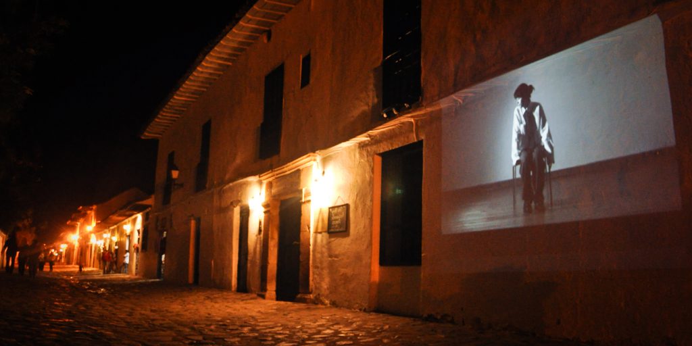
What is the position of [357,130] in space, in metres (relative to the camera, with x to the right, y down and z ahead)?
(0.19, -0.69, 9.41)

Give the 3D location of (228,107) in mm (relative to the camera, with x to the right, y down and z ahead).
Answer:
(-3120, -1735, 15344)

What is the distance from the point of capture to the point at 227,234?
14.6 m

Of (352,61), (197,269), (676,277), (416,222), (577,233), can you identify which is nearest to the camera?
(676,277)

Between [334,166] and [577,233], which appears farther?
[334,166]

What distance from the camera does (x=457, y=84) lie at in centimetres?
729

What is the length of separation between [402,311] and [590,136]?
3.72 m

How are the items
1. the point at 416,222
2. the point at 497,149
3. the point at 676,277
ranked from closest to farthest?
the point at 676,277, the point at 497,149, the point at 416,222

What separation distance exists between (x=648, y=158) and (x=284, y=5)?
902 cm

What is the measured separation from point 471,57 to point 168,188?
16615 mm

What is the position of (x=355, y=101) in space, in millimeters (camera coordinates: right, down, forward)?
(162, -1182, 9562)

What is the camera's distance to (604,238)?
16.9 ft

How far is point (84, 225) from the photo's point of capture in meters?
56.1

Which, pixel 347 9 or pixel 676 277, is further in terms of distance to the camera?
pixel 347 9

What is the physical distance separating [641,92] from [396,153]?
160 inches

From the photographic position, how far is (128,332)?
20.5 ft

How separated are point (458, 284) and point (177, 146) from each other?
15557 millimetres

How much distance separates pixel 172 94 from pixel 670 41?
15735 mm

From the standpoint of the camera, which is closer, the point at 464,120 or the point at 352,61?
the point at 464,120

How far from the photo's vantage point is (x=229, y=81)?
15.6 m

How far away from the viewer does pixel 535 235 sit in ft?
19.3

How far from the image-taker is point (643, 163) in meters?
4.91

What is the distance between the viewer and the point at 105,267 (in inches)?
1147
